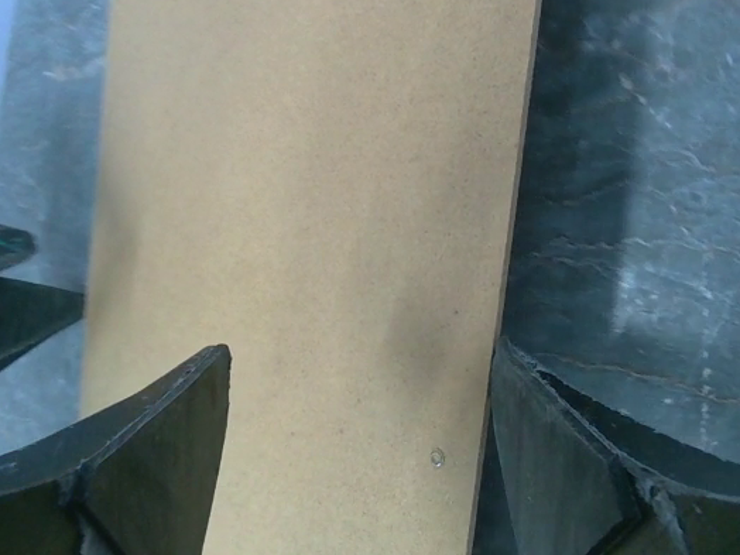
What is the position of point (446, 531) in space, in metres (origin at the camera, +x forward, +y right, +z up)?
(0.186, 0.024, -0.078)

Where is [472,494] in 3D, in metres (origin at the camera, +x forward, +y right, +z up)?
(0.180, 0.030, -0.065)

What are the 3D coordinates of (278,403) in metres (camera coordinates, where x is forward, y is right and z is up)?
(0.243, -0.036, -0.050)

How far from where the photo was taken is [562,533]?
92 mm

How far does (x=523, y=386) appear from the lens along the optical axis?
0.115 m

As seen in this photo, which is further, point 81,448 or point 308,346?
point 308,346

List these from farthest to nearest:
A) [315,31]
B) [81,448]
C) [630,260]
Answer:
[315,31], [630,260], [81,448]

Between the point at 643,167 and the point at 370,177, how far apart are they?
0.089 meters

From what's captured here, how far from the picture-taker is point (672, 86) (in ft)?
0.533

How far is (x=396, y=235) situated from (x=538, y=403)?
0.108 metres

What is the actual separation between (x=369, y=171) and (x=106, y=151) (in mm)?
216

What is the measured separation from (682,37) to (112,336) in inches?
12.24

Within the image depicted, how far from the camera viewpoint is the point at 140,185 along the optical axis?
1.083 ft

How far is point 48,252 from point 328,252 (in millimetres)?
287

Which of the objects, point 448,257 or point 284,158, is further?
point 284,158

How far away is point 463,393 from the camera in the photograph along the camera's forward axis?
0.184m

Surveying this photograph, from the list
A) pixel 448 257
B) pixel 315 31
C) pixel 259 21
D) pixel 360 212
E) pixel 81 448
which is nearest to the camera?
pixel 81 448

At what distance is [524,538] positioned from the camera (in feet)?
0.374

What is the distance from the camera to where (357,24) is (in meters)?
0.222

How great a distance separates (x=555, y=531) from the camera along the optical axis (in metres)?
0.096

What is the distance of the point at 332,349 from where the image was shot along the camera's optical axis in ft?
0.734

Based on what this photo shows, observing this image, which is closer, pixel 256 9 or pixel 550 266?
pixel 550 266

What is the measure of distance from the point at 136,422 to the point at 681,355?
0.443ft
